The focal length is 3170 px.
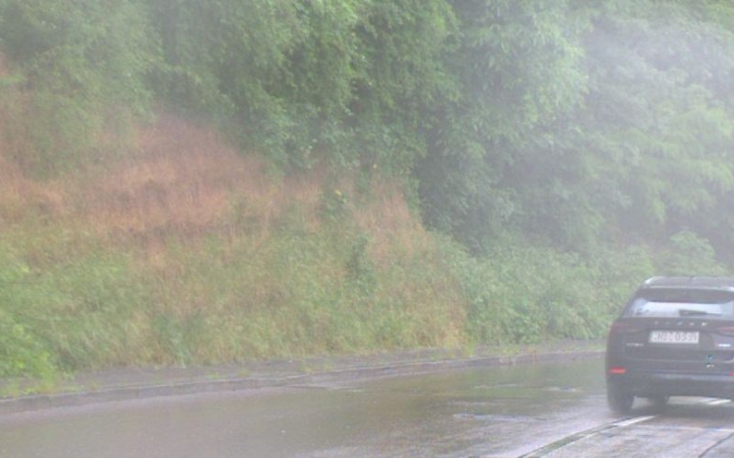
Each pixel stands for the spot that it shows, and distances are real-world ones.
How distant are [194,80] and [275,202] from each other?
235cm

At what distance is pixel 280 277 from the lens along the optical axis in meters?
42.7

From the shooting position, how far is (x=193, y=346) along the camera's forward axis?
3825cm

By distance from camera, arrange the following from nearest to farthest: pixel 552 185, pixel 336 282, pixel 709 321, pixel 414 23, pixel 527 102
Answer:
pixel 709 321
pixel 336 282
pixel 414 23
pixel 527 102
pixel 552 185

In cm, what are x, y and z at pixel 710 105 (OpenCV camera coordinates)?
(700, -249, 6454)

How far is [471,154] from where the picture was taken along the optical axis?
53.2 m

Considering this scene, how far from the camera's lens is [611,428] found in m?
28.3

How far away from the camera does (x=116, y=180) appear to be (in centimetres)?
3887

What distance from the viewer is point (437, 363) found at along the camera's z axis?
142 feet

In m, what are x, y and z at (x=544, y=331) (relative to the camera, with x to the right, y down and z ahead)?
(2.97, 1.72, 53.03)

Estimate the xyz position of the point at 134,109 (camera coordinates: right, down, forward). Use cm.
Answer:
(-283, -145, 3864)

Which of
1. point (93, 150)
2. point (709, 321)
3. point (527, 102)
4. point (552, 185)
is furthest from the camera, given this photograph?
point (552, 185)

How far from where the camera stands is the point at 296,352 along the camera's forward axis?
41.8 metres

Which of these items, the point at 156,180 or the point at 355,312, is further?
the point at 355,312

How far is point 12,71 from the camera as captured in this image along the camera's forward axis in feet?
123

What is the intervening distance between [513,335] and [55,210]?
16682mm

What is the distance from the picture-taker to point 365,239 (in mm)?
47289

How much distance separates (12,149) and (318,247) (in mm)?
8588

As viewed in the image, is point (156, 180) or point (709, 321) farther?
point (156, 180)

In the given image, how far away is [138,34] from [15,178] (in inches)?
177

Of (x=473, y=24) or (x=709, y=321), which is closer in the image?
(x=709, y=321)

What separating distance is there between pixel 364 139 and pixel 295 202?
4.19 metres

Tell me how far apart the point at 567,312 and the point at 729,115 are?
10744mm
